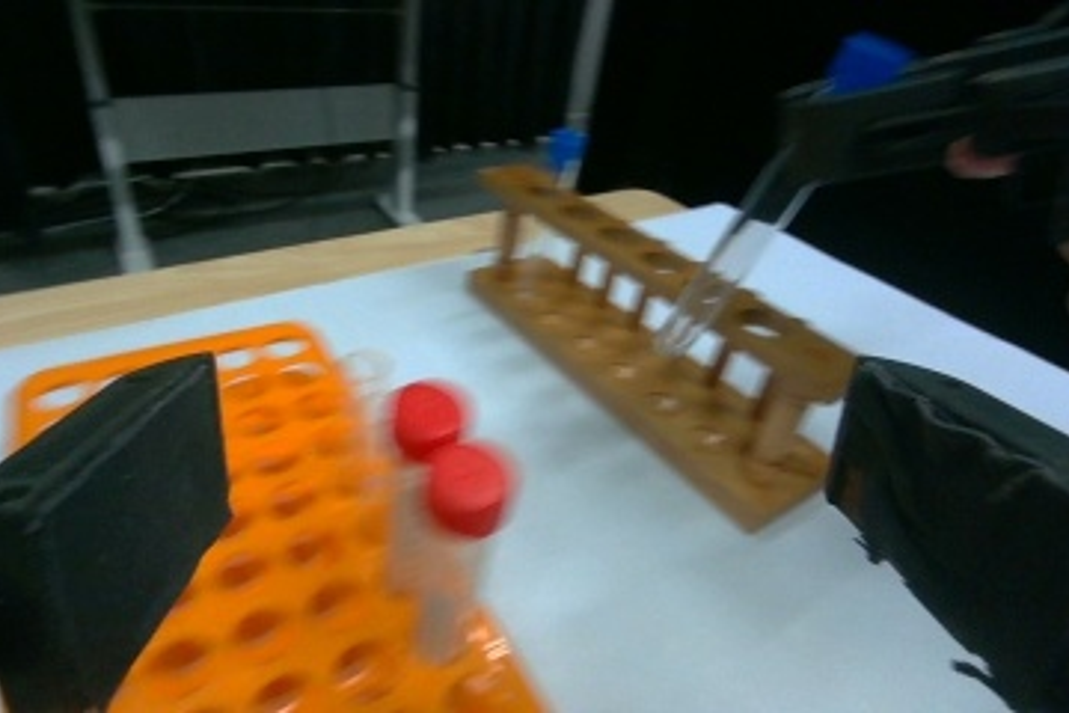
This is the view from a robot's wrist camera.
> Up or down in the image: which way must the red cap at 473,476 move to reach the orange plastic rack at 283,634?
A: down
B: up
A: down
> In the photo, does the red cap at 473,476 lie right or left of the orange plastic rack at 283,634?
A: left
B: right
B: right
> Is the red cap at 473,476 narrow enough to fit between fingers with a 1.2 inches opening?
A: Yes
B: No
A: Yes
